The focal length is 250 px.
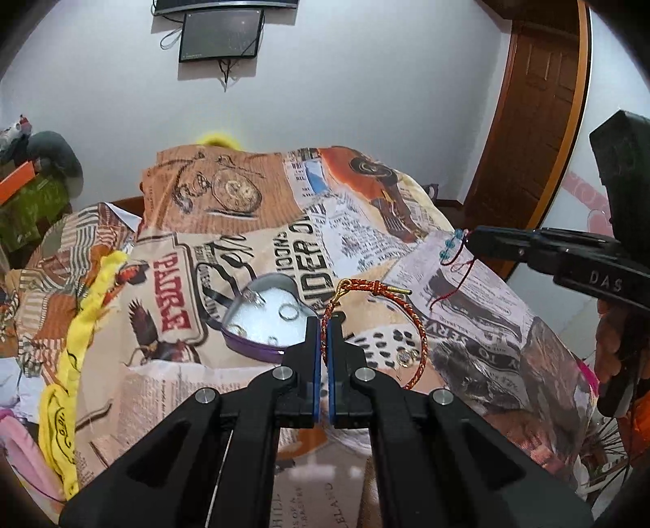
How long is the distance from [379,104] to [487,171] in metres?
1.145

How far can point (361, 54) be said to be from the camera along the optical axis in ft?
3.516

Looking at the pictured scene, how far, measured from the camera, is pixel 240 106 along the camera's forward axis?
3.590ft

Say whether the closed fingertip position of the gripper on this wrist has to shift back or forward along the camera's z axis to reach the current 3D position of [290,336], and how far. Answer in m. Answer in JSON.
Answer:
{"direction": "forward", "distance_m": 0.114}

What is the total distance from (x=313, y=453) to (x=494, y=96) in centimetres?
247.6

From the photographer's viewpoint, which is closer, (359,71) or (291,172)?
(291,172)

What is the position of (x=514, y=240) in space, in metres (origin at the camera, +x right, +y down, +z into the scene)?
(0.113, -0.013, 0.117)

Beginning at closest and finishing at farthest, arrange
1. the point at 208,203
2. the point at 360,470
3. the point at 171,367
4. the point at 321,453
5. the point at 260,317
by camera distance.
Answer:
1. the point at 360,470
2. the point at 321,453
3. the point at 171,367
4. the point at 260,317
5. the point at 208,203

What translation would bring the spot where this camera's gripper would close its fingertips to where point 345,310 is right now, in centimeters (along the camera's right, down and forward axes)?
(2.3, 2.3, 16.5)

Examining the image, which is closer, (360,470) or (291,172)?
(360,470)

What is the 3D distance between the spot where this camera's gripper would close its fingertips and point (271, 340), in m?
0.128

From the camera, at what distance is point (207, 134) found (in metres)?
1.124

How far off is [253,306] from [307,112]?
1334mm

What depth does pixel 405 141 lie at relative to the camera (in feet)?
5.171

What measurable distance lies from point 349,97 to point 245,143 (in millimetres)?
674

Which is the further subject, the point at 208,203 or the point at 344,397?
the point at 208,203

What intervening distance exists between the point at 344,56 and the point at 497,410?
1584 mm

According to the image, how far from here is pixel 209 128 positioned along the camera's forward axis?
3.635ft

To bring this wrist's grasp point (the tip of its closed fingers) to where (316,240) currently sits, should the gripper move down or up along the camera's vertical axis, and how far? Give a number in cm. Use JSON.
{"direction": "up", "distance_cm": 7.0}

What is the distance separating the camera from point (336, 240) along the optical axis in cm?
40.6

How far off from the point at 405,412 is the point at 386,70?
1.692m

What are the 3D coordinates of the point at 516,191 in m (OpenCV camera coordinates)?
(1.503, -0.551, 1.483)

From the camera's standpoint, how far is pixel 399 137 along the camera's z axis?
153.9cm

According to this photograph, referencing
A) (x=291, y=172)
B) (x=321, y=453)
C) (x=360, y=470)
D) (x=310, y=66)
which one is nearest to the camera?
(x=360, y=470)

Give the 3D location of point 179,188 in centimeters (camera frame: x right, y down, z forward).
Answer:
(-32.0, -16.1, 46.1)

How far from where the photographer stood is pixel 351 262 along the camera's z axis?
1.196 ft

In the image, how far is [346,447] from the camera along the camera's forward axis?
0.486 ft
